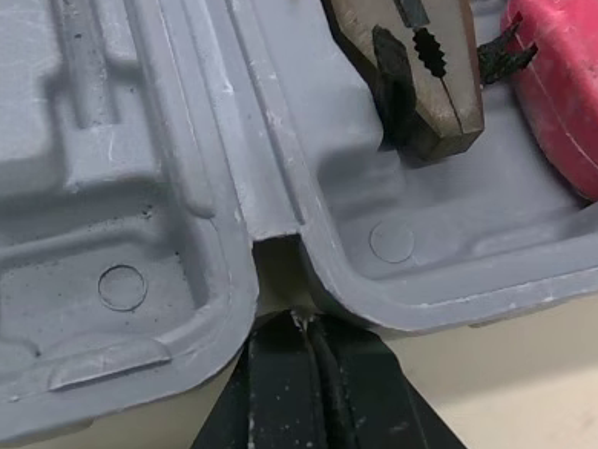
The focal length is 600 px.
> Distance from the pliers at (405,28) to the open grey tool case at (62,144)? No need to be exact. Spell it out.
Six centimetres.
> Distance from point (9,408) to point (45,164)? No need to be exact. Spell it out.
Four centimetres.
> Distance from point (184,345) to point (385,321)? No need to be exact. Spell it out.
Three centimetres.
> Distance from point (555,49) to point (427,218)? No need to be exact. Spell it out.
Four centimetres.
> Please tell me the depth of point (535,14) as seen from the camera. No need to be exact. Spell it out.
Eleven centimetres.
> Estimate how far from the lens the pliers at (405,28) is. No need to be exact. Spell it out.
Eleven centimetres.
